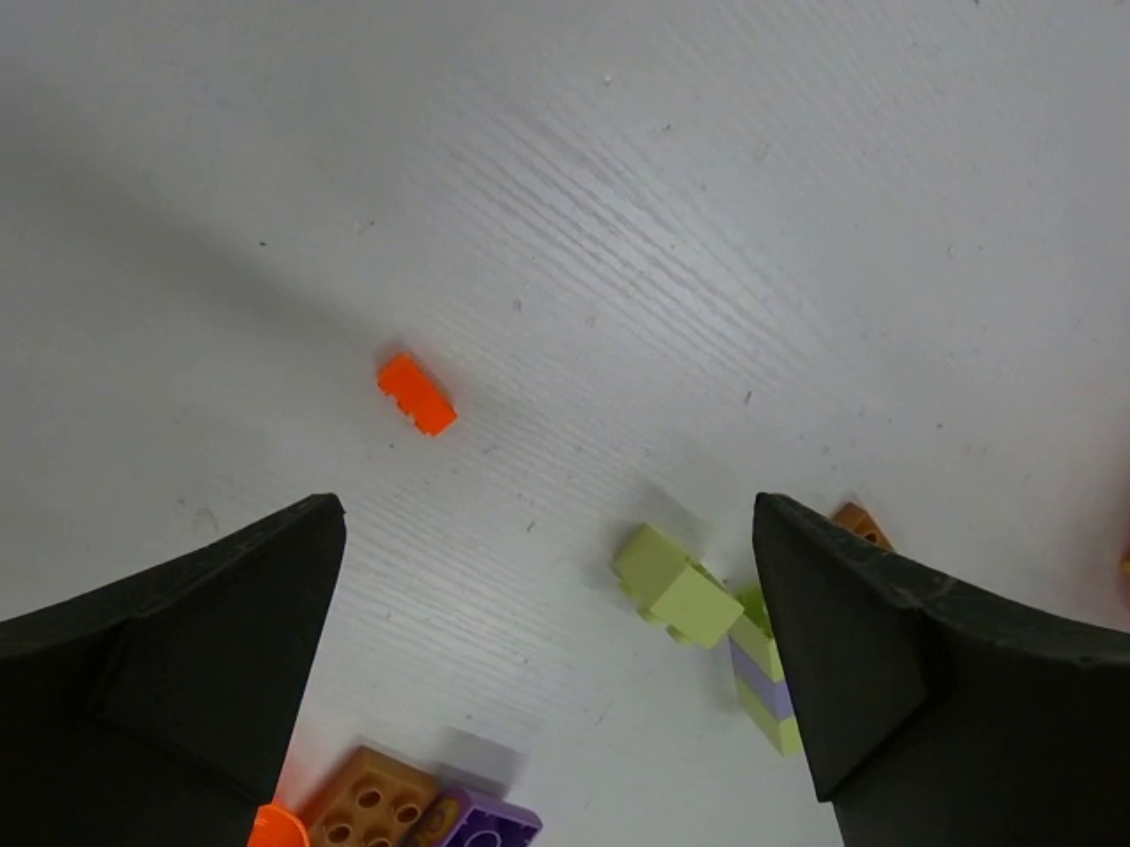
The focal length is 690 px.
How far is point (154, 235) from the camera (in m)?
0.17
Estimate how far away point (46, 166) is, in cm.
16.0
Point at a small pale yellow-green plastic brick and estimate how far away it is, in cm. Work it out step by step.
Position in the image: (677, 595)
Opposite edges: (624, 549), (722, 635)
Apparent size = √((722 - 624)² + (635 - 549)²) = 130 px
Actual size ≈ 4.3 cm
Depth = focal length · actual size / apparent size = 690 · 4.3 / 130 = 22.8 cm
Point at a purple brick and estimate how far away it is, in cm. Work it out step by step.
Position in the image: (465, 819)
Opposite edges: (424, 817), (535, 817)
Apparent size = 535 - 424 = 111 px
Actual size ≈ 3.9 cm
Depth = focal length · actual size / apparent size = 690 · 3.9 / 111 = 24.2 cm
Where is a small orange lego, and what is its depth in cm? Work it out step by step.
Position in the image: (401, 378)
Opposite edges: (387, 362), (446, 428)
Apparent size = √((446 - 387)² + (428 - 362)²) = 89 px
Actual size ≈ 2.5 cm
Depth = focal length · actual size / apparent size = 690 · 2.5 / 89 = 19.4 cm
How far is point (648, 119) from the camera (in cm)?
20.1
